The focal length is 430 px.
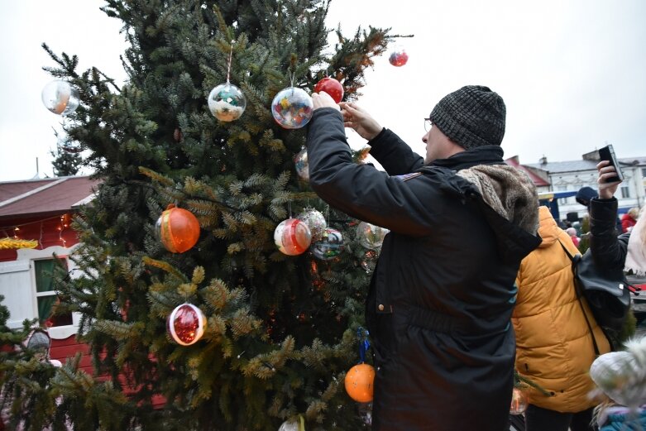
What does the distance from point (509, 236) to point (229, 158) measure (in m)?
1.59

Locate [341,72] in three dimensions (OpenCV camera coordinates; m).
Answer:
(0.12, -0.93, 2.79)

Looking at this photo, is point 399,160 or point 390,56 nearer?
point 399,160

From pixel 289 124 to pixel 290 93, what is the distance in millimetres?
136

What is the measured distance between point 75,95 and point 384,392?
81.6 inches

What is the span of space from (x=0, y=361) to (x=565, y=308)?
3.24 meters

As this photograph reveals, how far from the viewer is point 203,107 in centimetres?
268

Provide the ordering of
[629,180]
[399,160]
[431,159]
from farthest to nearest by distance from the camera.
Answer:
[629,180]
[399,160]
[431,159]

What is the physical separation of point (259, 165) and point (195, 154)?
42 cm

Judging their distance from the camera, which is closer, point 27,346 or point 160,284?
point 160,284

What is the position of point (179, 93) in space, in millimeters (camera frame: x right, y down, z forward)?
(-918, -780, 2742)

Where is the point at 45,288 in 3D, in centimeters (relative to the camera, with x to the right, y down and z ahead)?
(-556, 146, 862)

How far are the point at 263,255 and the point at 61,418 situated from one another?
1387 mm

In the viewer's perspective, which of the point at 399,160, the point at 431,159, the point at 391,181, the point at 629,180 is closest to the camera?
the point at 391,181

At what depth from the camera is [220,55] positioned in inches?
92.6

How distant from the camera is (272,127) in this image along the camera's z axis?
2.21m

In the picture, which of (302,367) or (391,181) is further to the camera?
(302,367)

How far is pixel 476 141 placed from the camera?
68.3 inches

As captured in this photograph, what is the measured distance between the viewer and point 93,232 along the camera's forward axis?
256 centimetres

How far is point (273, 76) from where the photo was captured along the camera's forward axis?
2035 mm

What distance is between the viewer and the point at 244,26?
10.4 ft

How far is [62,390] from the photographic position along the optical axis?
1.99 m

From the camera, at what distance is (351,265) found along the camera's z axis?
275cm
